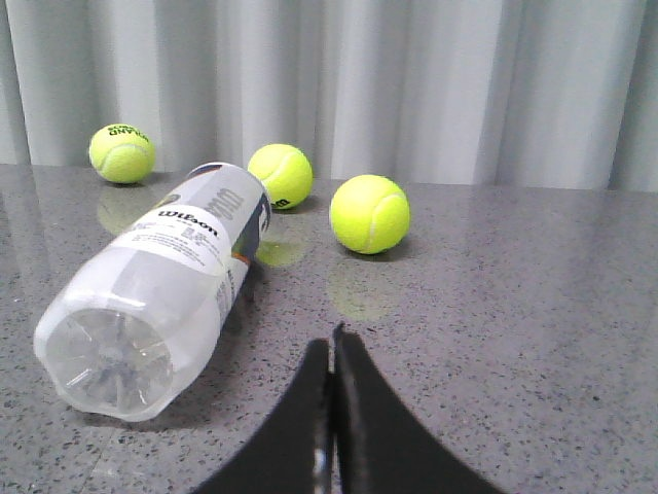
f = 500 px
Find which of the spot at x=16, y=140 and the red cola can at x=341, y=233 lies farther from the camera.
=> I can't spot any red cola can.
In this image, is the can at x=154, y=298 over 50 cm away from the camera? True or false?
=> False.
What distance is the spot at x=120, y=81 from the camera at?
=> Around 62.1 cm.
